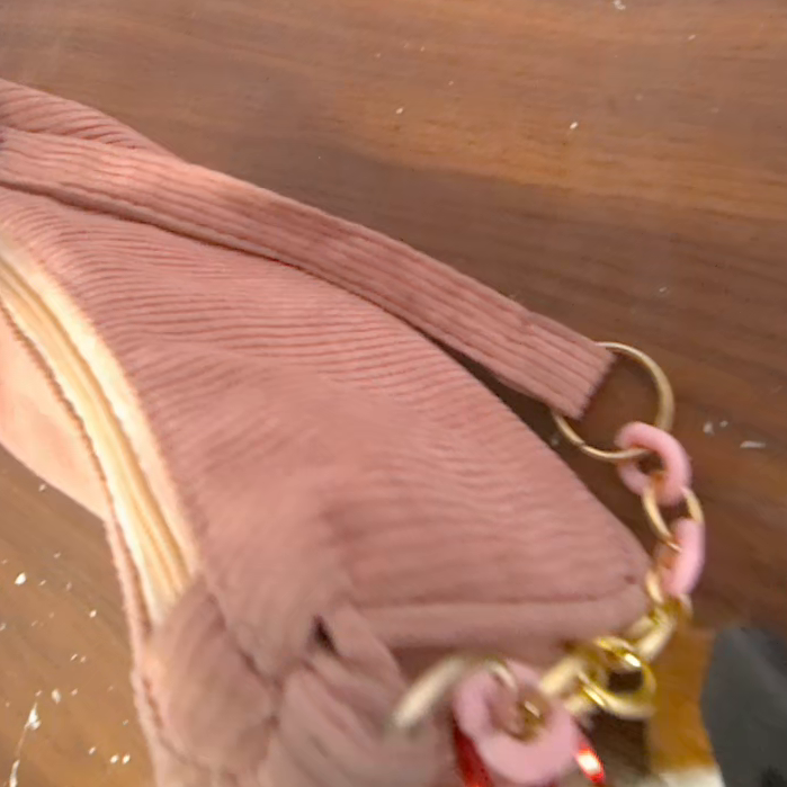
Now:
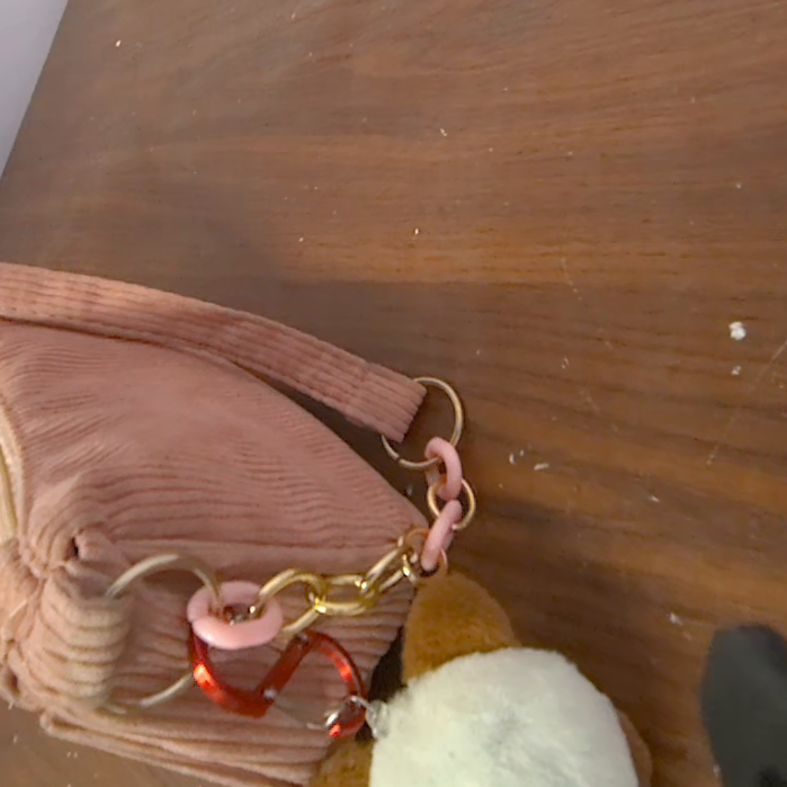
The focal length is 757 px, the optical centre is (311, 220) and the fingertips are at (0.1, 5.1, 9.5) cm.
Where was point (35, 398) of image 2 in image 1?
[128, 314]
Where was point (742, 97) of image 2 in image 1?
out of view
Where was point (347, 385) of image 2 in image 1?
[500, 337]
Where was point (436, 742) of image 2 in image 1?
out of view
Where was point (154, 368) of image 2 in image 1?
[254, 282]
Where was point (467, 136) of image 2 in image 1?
[656, 15]
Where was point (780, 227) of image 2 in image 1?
out of view
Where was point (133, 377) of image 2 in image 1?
[236, 295]
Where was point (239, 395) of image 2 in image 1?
[368, 333]
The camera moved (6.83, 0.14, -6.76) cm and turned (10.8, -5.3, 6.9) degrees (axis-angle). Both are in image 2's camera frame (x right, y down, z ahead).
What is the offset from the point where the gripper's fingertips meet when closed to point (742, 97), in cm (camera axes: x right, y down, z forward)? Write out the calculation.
Match in image 1: out of view, so can't triangulate
Depth by eye ≈ 24.2 cm
Right of the camera ≈ 13.7 cm
Down from the camera ≈ -3.7 cm
Offset = (right, down, depth) − fingertips = (13.7, -3.7, 24.2) − (0.1, 5.1, 9.5) = (13.6, -8.8, 14.7) cm
Between the fingers? no
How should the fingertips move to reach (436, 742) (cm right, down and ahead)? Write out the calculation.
Match in image 1: out of view, so can't triangulate
Depth by eye ≈ 17.7 cm
Right of the camera ≈ 2.9 cm
Down from the camera ≈ 11.4 cm
Offset = (right, down, depth) − fingertips = (2.9, 11.4, 17.7) − (0.1, 5.1, 9.5) = (2.8, 6.3, 8.2) cm
Between the fingers? no
